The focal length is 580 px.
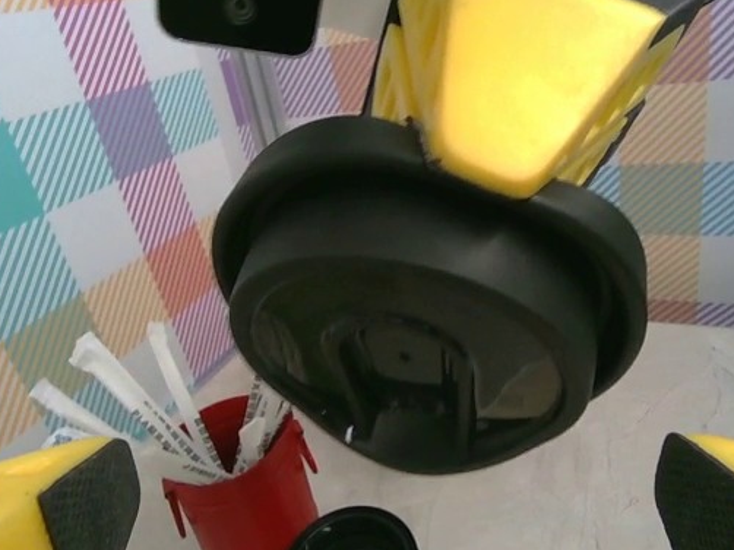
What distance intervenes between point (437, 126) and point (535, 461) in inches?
18.65

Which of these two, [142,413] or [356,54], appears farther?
[356,54]

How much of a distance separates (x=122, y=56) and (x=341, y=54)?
265 millimetres

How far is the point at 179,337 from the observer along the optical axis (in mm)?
713

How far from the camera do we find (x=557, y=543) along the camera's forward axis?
16.72 inches

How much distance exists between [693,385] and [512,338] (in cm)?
53.9

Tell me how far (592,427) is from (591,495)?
7.7 centimetres

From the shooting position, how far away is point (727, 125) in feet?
1.90

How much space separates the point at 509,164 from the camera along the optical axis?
0.08 meters

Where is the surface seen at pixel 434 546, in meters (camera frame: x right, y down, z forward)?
(0.052, 0.207, 0.443)

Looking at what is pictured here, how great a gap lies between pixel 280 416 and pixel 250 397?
1.47 inches

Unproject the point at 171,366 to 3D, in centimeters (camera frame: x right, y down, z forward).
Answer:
(-15.1, 7.1, 45.5)

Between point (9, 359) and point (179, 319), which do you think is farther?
point (179, 319)

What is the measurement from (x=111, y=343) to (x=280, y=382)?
569 mm

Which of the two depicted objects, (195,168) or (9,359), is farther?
(195,168)

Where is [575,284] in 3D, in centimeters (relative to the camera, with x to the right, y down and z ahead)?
(3.3, 0.1, 9.0)

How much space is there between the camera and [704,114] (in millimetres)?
585

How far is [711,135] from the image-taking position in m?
0.59

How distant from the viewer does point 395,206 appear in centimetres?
8.6

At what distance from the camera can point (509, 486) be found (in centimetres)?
48.0

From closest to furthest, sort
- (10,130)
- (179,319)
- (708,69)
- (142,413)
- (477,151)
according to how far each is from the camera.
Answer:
(477,151) < (142,413) < (10,130) < (708,69) < (179,319)

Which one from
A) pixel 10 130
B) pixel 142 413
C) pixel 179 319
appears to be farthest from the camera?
pixel 179 319

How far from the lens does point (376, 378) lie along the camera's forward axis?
11.7cm
